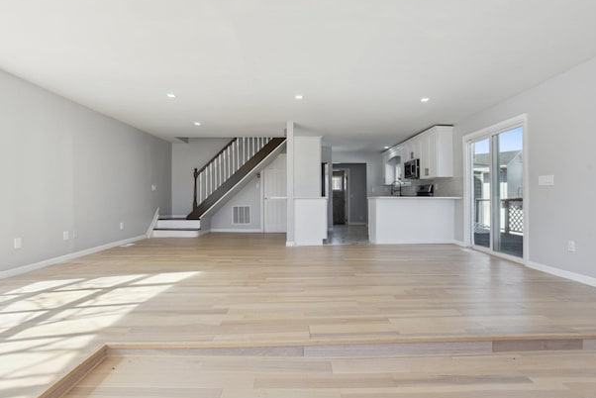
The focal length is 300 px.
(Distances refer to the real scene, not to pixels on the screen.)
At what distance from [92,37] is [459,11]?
327 cm

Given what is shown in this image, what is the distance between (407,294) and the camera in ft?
9.76

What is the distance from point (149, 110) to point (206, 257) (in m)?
2.77

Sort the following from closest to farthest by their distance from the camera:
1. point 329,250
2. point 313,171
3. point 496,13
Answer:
point 496,13, point 329,250, point 313,171

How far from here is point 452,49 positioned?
121 inches

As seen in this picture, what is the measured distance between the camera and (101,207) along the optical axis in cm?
552

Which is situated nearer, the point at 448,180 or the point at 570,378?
the point at 570,378

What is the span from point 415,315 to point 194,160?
24.9 feet

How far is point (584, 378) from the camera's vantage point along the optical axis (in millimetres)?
1773

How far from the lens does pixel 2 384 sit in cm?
161

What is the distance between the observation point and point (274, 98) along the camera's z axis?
15.2 ft

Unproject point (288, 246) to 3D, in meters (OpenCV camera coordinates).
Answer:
(-0.19, 0.95, 6.10)

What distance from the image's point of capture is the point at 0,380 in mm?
1642

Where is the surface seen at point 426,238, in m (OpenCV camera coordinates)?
(2.73, 0.83, 6.38)

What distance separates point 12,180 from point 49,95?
137cm

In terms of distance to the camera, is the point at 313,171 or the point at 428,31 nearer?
the point at 428,31

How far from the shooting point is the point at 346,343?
2.05 meters

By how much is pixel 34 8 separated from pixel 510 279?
5338 mm

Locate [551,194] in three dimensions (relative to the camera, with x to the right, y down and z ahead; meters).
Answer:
(3.26, -0.06, 3.83)

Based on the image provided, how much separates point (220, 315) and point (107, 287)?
1.59m

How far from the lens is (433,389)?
66.4 inches

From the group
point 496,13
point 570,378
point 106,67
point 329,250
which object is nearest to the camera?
point 570,378

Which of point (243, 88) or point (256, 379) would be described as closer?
point (256, 379)
